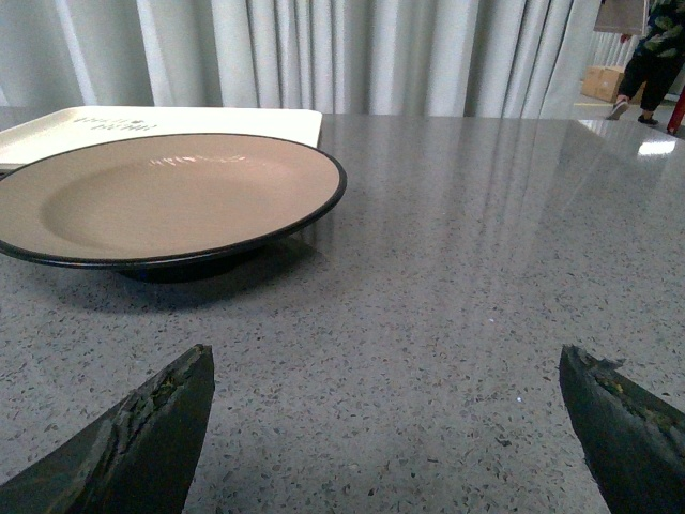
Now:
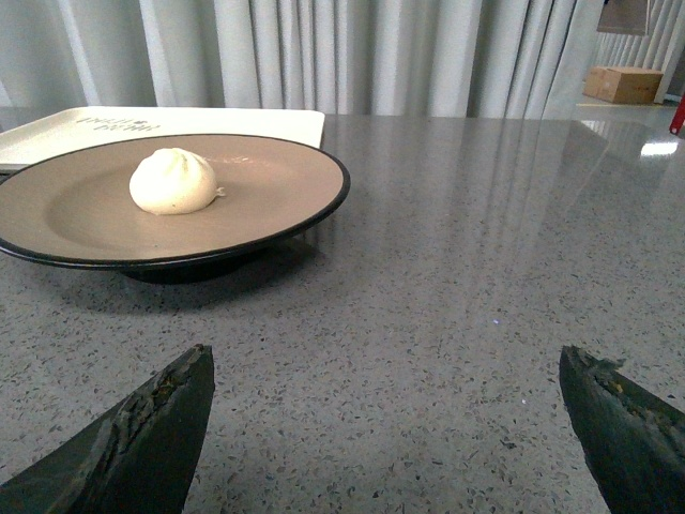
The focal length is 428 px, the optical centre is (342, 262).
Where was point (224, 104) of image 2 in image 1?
[221, 103]
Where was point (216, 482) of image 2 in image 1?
[212, 480]
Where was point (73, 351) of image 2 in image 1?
[69, 351]
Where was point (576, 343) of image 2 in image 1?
[572, 341]
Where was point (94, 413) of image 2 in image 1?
[90, 413]
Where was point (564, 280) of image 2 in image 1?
[560, 278]
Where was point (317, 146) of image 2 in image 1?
[314, 145]
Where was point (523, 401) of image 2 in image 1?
[519, 398]
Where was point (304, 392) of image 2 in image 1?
[300, 391]
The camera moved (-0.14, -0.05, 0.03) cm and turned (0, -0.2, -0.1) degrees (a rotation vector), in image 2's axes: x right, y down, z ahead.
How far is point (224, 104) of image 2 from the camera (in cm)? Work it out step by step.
Match in image 1: (221, 103)
Lens distortion: small
Corrected for the turn = (221, 103) rotated by (0, 0.2, 0.1) degrees = (223, 103)
Disparity in x = 223 - 224 = -1 px, too small to triangulate
Estimated depth ~ 71.5 cm
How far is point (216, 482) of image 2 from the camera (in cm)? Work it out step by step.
Match in image 1: (212, 480)
Lens distortion: small
Corrected for the turn = (212, 480) rotated by (0, 0.2, 0.1) degrees = (213, 480)
Disparity in x = 213 - 216 = -3 px, too small to triangulate
Estimated depth ~ 15.1 cm
